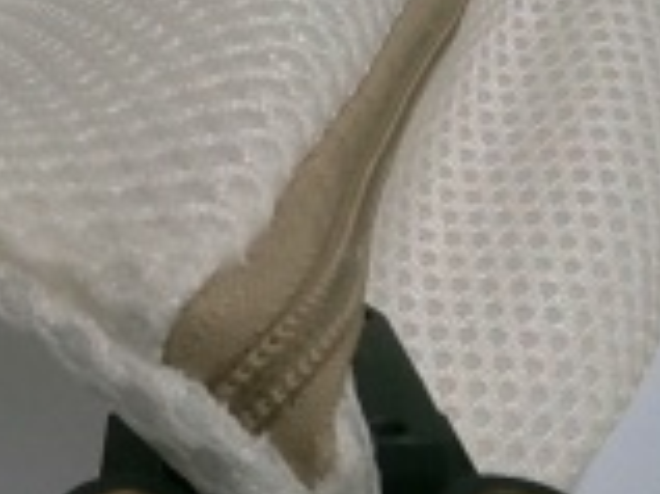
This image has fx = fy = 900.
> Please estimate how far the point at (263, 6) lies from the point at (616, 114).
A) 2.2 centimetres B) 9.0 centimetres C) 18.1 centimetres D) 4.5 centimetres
B) 9.0 centimetres
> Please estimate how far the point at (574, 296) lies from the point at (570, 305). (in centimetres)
0.2 centimetres
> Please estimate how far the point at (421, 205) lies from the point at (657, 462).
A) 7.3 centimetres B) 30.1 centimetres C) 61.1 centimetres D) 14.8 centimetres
A) 7.3 centimetres
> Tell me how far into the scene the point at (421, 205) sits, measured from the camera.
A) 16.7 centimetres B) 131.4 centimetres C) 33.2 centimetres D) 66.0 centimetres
A) 16.7 centimetres
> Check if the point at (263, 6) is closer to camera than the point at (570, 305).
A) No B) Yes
B) Yes
